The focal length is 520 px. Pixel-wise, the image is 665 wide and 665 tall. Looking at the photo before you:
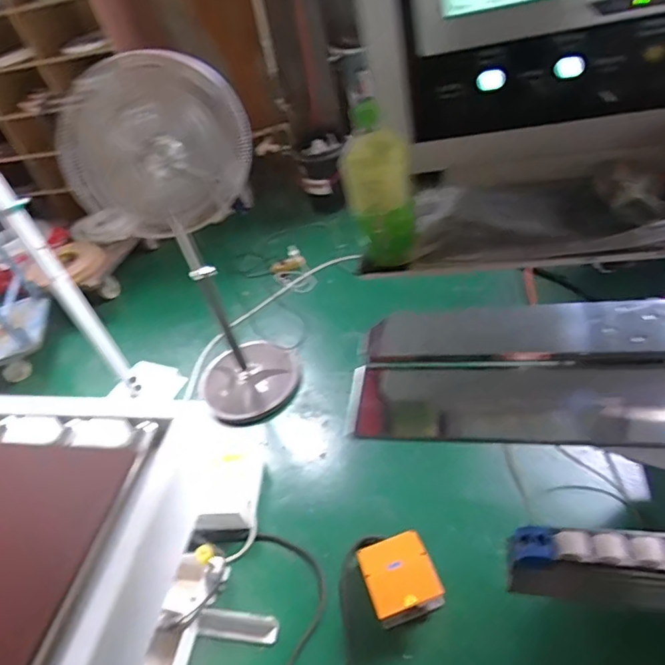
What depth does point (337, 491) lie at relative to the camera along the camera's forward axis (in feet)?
5.595

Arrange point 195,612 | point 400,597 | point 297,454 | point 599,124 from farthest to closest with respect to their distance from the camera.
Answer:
point 297,454
point 195,612
point 400,597
point 599,124

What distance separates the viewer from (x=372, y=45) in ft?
2.567

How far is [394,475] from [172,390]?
1024 mm

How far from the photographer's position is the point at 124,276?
274.5 cm

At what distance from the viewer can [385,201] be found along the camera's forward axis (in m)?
0.697

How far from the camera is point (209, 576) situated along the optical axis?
1.536 meters

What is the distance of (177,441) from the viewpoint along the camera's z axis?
1758 millimetres

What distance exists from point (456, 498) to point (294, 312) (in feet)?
4.225

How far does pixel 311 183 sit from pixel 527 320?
7.102 feet

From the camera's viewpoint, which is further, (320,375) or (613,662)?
(320,375)

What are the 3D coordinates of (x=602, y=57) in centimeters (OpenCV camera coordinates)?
(41.9, -42.6, 79.8)

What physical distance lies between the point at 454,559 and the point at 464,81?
49.83 inches

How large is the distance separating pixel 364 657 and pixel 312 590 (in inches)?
8.63

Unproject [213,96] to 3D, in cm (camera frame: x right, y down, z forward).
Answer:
(-32.4, -64.6, 140.9)

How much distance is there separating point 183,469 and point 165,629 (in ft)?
1.507

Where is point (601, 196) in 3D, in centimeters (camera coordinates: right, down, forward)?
(35.1, -17.7, 67.1)

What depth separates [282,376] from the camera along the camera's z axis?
2.149m

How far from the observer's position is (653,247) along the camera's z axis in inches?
25.71

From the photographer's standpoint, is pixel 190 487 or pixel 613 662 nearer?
pixel 613 662

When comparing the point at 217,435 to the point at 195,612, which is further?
the point at 217,435

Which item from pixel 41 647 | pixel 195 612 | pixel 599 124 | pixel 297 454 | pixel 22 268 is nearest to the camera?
pixel 41 647

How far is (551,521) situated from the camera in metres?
1.573
